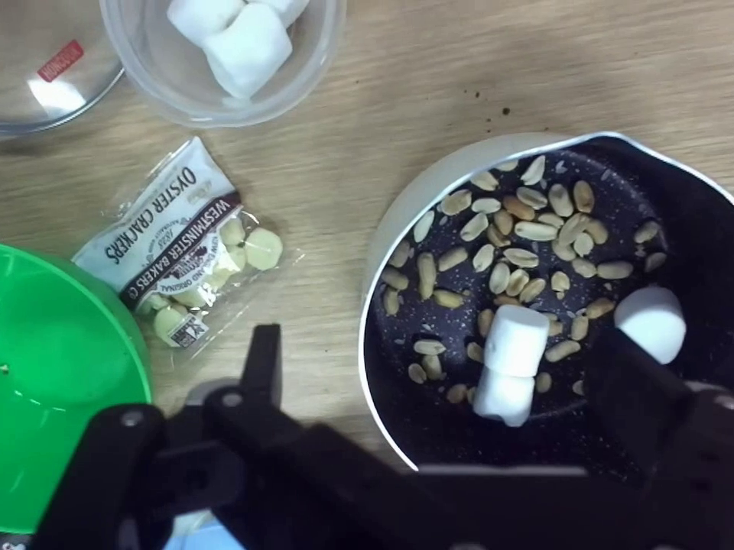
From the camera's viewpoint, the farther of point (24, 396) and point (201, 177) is point (24, 396).
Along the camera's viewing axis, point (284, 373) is 320 millimeters out.
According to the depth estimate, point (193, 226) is 277 millimeters from the camera.
